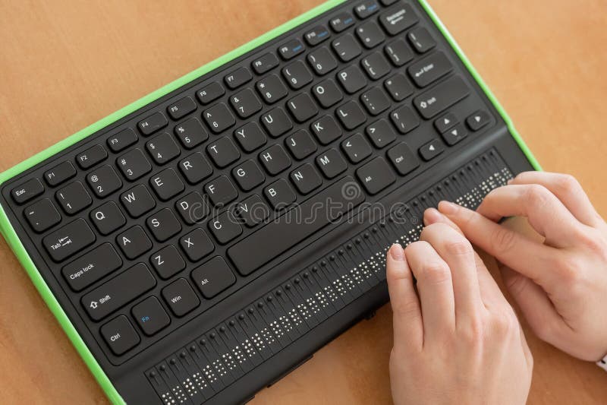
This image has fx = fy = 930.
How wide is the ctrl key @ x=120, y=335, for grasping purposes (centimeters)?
2.0cm wide.
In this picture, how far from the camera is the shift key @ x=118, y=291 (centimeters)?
About 53.4cm from the camera.
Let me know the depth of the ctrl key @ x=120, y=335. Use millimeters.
About 530mm.
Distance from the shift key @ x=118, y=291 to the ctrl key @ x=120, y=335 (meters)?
roughly 0.025m
